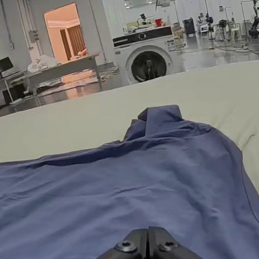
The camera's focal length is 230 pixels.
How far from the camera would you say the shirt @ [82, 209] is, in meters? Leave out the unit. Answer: 0.354
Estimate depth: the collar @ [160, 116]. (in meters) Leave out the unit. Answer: 0.539
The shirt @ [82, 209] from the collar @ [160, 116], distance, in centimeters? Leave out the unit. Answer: 28.7
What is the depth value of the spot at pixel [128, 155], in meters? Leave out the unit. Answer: 0.472
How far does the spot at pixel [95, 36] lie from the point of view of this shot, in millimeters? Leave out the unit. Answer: 6657
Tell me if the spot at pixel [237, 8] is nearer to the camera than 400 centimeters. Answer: no
